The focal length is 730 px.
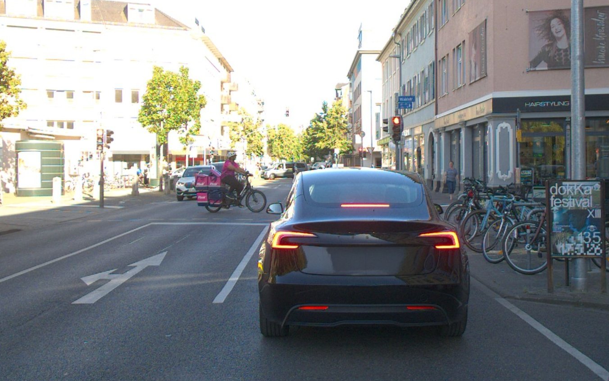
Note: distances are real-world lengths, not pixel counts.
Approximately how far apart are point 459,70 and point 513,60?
7218 mm

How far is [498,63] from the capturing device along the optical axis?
88.4 ft

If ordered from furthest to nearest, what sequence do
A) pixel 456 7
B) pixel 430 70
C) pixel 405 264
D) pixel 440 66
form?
pixel 430 70
pixel 440 66
pixel 456 7
pixel 405 264

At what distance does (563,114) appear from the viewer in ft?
85.7

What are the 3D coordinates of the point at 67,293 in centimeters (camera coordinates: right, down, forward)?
(-281, 116, 884)

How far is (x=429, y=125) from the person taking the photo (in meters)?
41.9

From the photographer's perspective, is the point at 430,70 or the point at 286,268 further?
the point at 430,70

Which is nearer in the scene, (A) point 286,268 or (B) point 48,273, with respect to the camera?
(A) point 286,268

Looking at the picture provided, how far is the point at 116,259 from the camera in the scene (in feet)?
40.1

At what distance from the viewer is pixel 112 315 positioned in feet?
24.7

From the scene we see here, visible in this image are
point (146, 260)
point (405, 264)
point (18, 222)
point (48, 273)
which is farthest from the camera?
point (18, 222)

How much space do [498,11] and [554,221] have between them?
2013 centimetres

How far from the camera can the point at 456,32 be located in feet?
111

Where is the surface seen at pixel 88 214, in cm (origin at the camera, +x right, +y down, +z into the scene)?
(-746, 79, 2564)

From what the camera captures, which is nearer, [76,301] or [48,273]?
[76,301]

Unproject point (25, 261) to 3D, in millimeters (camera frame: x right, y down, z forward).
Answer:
(-4669, 1134, 12487)

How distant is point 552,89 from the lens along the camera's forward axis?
2621 centimetres

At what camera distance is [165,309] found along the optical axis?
25.6ft

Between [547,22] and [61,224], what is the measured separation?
18.0 meters

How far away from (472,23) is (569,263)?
76.5 ft

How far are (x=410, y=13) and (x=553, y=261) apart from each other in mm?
39080

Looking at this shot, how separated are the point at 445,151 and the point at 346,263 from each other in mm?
32179

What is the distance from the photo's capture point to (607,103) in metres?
25.5
